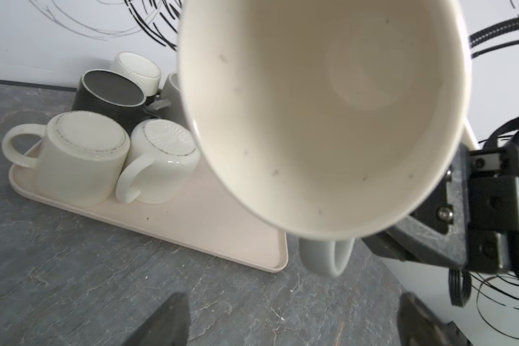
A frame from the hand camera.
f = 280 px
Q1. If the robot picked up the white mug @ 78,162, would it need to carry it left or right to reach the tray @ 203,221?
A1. Right.

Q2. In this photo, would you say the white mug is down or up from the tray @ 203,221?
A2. Up.

